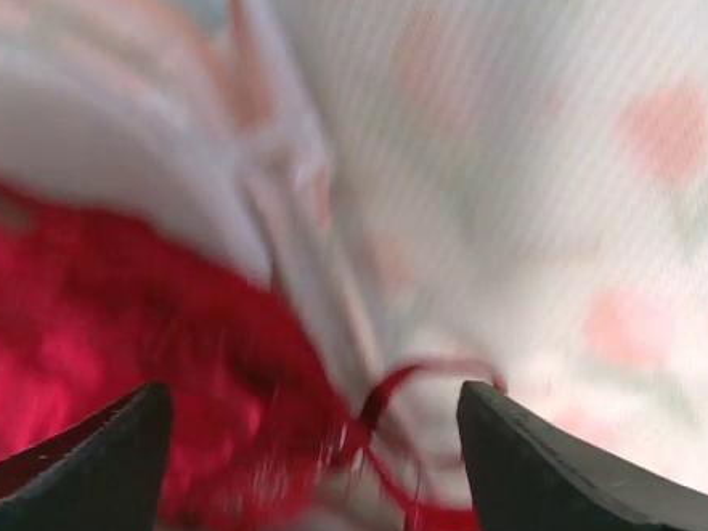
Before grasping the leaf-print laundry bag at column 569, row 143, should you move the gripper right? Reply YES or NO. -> YES
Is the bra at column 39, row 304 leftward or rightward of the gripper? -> Left
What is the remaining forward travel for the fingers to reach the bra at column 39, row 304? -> About 3.5 centimetres
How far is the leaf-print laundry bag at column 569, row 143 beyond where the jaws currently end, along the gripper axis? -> About 5.5 centimetres
